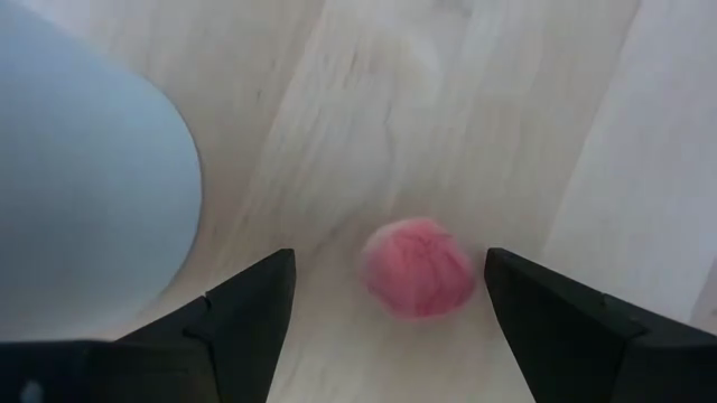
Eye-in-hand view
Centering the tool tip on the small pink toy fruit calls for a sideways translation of 0.7 cm right.
